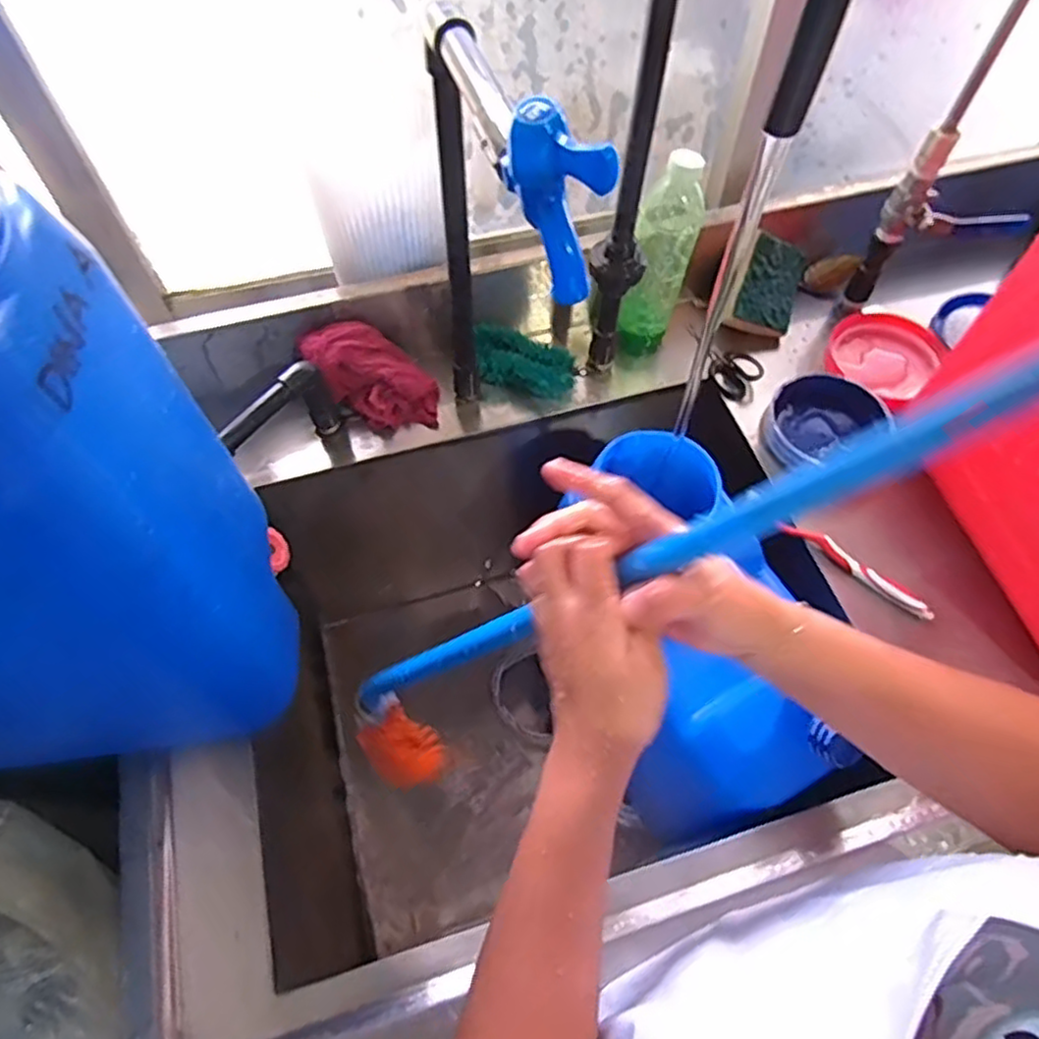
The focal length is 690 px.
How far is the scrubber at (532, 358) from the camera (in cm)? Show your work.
Edge pixels: (475, 347), (575, 383)
True size: about 11.2 cm
Apparent size = sqrt((575 - 475)^2 + (383 - 347)^2) = 106 px
Depth = focal length * true size / apparent size = 690 * 11.2 / 106 = 72.9 cm
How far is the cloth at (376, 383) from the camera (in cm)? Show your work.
Edge pixels: (322, 326), (435, 429)
True size: about 15.5 cm
Apparent size = sqrt((435 - 322)^2 + (429 - 326)^2) = 153 px
Depth = focal length * true size / apparent size = 690 * 15.5 / 153 = 69.9 cm
